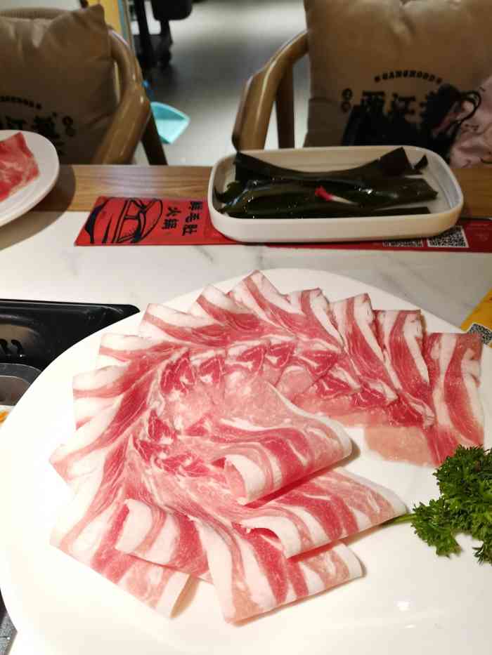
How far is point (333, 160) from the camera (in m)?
0.464
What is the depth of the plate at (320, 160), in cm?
47.8
